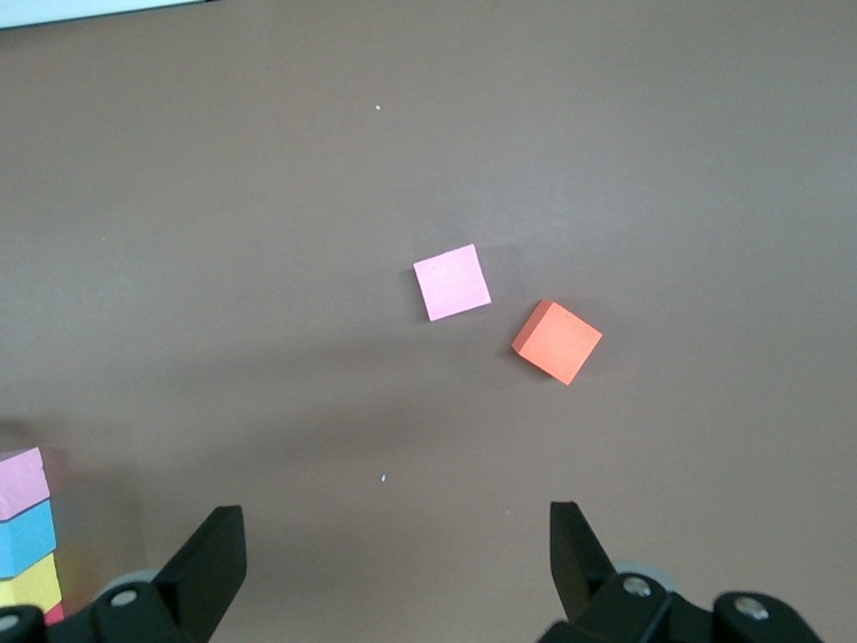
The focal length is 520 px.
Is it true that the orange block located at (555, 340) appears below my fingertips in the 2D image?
No.
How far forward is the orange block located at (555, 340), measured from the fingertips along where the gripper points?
Approx. 34.9 cm.
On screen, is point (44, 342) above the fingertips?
Yes.
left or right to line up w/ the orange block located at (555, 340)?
Confirmed: right.
